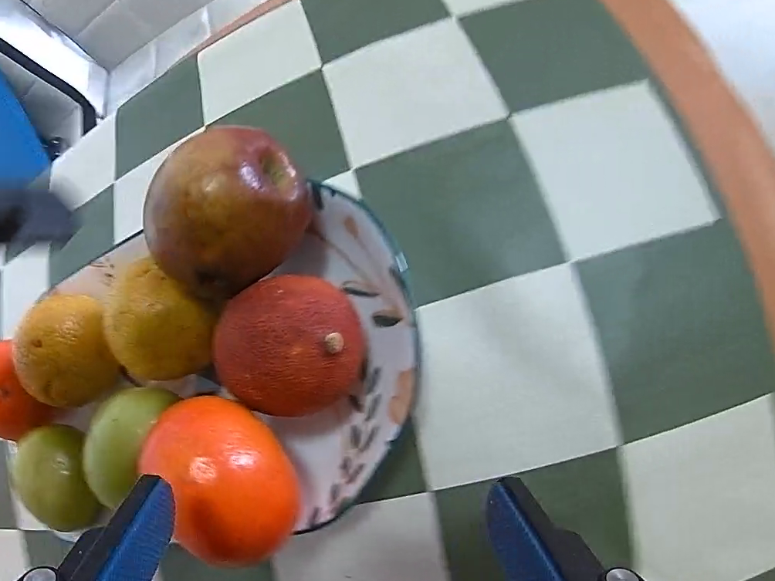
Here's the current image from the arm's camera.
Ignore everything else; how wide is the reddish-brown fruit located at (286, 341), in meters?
About 0.05 m.
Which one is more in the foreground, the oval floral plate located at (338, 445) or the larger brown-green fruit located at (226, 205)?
The larger brown-green fruit.
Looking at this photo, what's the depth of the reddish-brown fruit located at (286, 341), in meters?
About 0.16 m.
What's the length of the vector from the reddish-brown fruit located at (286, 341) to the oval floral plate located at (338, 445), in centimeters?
About 6 cm.
